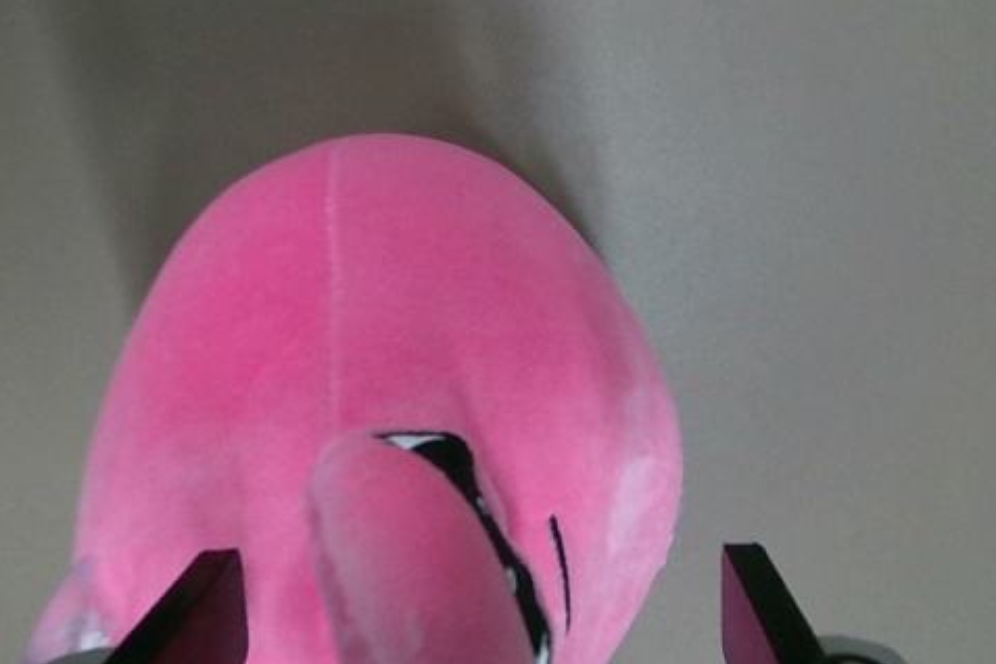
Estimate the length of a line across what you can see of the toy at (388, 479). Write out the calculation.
Actual span: about 15.4 cm
Endpoints: (127, 349), (638, 604)
Apparent span = sqrt((638 - 127)^2 + (604 - 349)^2) = 571 px
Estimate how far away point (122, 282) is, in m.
0.270
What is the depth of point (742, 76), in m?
0.267
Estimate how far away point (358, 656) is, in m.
0.135
